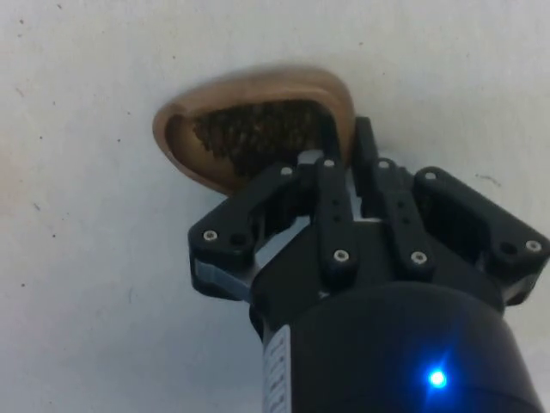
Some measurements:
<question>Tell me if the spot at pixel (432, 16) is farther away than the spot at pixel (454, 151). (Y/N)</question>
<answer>N</answer>
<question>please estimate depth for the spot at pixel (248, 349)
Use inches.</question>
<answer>~15.0 inches</answer>
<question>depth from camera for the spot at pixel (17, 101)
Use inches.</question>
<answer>~10.8 inches</answer>
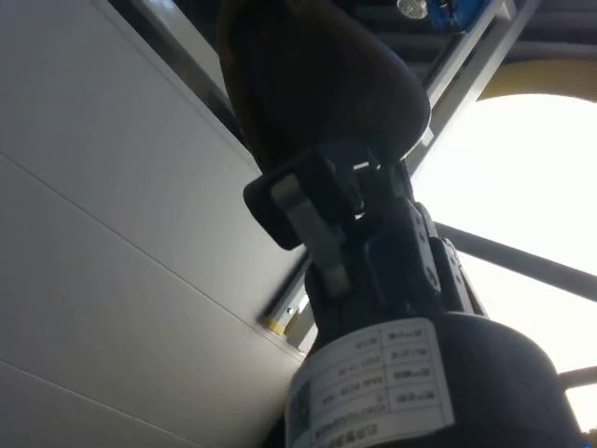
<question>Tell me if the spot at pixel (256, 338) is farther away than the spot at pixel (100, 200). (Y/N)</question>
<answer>Y</answer>
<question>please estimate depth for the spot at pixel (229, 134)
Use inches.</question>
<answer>~60.4 inches</answer>
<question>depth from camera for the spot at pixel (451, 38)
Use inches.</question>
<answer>~102.2 inches</answer>
